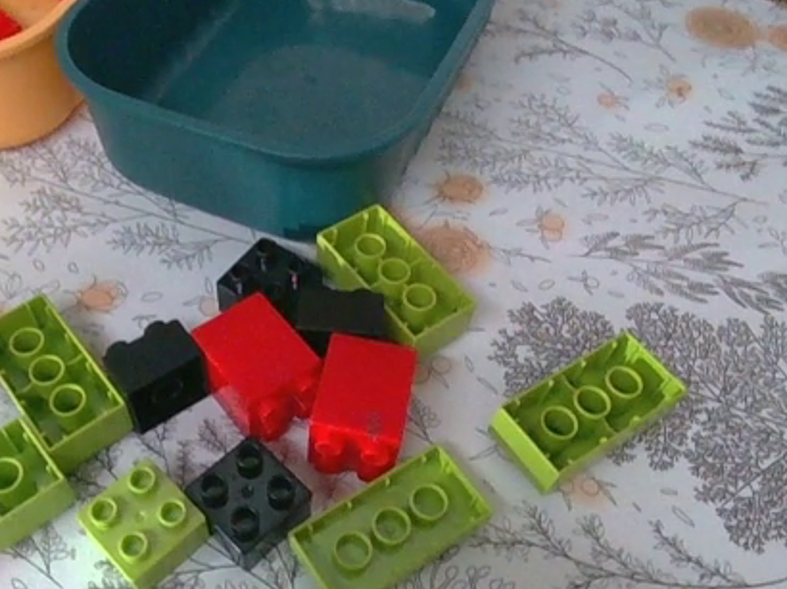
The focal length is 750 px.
If a waterline drawn on the image rose steadily from its bottom edge, which of the lime green oblong brick at x=415, y=513 or the red lego at x=262, y=365 would it reach first? Return JSON. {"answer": "the lime green oblong brick"}
An arrow drawn on the photo from the lime green oblong brick at x=415, y=513 to the red lego at x=262, y=365 points which way horizontally, left or right? Return JSON. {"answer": "left"}
Which half of the frame is the worse place to drop a tool that must not touch the part of the dark teal tray at x=265, y=58, left or right? Return JSON. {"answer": "left"}
Suppose a robot must pull the dark teal tray at x=265, y=58, not push it, so it lines up with the image centre. Which side of the dark teal tray at x=265, y=58 should the gripper hold, right or left? Return JSON. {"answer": "right"}
Relative to the red lego at x=262, y=365, is steering to the right a move away from or toward it? Return JSON. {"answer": "away from"}
